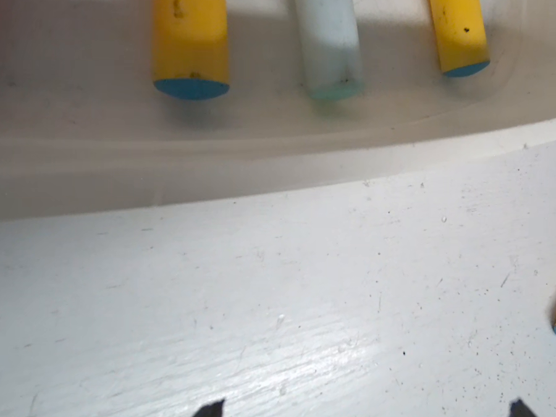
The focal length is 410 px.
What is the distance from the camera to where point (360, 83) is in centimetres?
16.7

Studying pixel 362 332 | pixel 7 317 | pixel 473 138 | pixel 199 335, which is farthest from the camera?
pixel 362 332

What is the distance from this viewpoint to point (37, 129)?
0.502 ft

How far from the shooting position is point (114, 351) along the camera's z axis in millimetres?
170

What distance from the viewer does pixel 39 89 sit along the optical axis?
15.2 cm

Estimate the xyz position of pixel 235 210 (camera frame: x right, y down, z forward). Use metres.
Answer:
(-0.016, 0.000, 0.181)

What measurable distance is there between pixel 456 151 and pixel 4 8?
5.80 inches

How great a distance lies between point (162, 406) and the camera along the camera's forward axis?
17.8cm

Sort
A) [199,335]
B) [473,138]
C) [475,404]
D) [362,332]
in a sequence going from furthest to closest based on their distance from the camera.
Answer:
1. [475,404]
2. [362,332]
3. [199,335]
4. [473,138]

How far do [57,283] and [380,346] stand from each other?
5.62 inches

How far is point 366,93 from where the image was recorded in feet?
0.637

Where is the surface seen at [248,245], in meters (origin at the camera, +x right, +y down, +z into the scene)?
(-0.010, 0.014, 0.184)

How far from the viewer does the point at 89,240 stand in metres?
0.164

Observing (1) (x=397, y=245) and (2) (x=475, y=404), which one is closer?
(1) (x=397, y=245)

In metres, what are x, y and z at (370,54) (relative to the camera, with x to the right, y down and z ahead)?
(0.046, -0.070, 0.194)

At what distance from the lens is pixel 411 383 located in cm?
22.2

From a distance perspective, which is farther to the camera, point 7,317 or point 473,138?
point 7,317

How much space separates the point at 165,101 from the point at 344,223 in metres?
0.092

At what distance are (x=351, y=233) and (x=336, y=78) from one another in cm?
7.2

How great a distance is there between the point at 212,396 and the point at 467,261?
0.496 ft

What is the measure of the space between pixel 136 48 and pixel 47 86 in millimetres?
30

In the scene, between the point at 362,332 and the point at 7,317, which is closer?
the point at 7,317

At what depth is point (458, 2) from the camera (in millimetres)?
187
